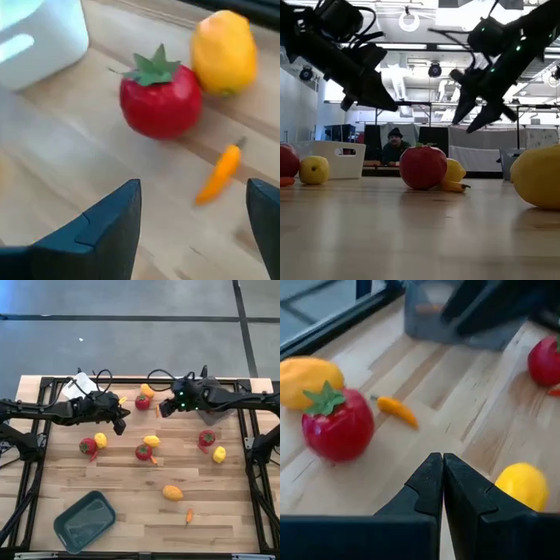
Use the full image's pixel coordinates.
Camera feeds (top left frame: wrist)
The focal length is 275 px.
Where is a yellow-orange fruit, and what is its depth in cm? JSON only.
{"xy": [223, 48], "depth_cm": 20.8}
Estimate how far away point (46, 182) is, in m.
0.28
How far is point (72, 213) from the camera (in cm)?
26.1
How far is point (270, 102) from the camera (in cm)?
23.8
